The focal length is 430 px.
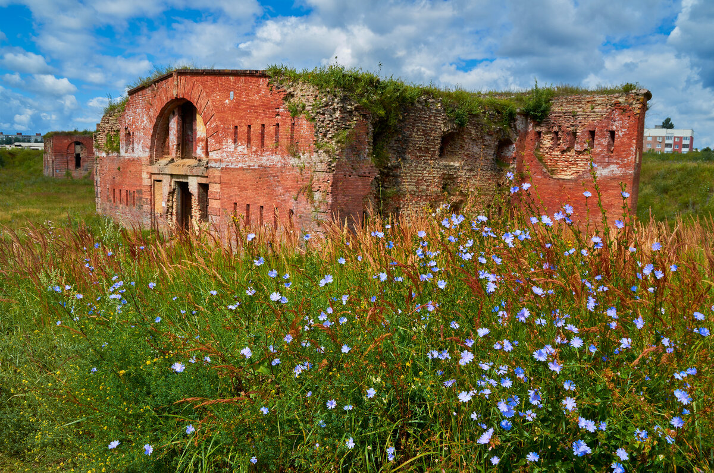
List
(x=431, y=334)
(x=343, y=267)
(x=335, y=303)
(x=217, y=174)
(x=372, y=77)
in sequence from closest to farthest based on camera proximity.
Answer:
1. (x=431, y=334)
2. (x=335, y=303)
3. (x=343, y=267)
4. (x=372, y=77)
5. (x=217, y=174)

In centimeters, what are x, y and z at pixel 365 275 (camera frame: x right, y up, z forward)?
(7, -32, 357)

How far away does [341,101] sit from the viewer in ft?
32.3

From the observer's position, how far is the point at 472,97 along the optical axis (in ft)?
43.7

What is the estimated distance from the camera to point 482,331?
82.3 inches

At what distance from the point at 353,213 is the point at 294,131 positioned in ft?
7.96

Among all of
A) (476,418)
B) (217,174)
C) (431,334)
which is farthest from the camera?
(217,174)

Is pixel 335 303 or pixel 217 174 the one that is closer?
pixel 335 303

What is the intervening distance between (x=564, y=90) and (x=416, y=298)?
561 inches

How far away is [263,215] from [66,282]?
6745mm

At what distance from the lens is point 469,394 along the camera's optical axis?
6.72 ft

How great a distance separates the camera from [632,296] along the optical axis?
8.10ft

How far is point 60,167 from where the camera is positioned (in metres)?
35.8

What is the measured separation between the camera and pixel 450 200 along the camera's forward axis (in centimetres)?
1247

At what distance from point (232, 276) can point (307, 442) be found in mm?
2378

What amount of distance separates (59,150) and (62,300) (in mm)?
39071

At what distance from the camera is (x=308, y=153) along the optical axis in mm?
10180

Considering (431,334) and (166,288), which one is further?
(166,288)

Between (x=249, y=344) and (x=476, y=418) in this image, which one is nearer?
(x=476, y=418)

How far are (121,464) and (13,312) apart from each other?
3388mm

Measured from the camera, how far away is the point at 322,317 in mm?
2697

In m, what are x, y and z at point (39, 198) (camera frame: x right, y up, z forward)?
(-18.40, 2.22, 25.12)

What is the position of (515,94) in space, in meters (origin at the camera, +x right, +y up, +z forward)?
(5.53, 4.95, 15.13)
